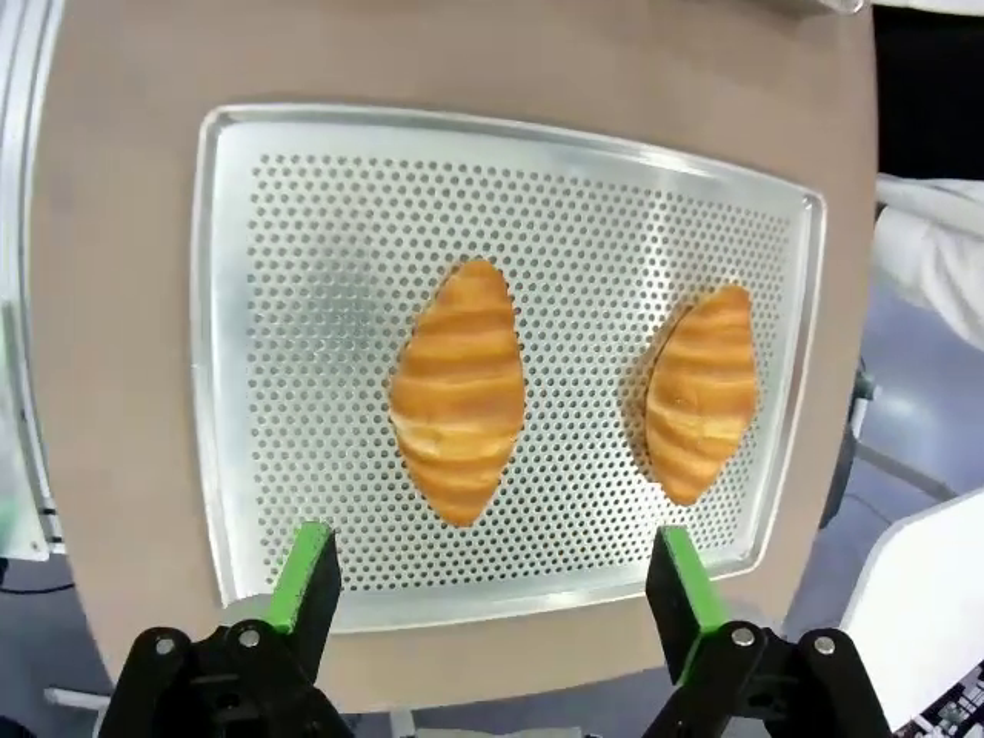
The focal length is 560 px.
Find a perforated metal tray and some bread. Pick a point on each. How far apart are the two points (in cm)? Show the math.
Perforated metal tray: at (335, 214), depth ≈ 27.6 cm
Bread: at (455, 391), depth ≈ 27.0 cm
Difference in the image plane ≈ 11.3 cm
Depth difference = 27.6 - 27.0 = 0.6 cm
Distance = √(difference in the image plane² + depth difference²) = √(11.3² + 0.6²) = 11.3 cm
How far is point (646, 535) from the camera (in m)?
0.38
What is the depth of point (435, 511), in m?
0.31
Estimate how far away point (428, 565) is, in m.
0.34
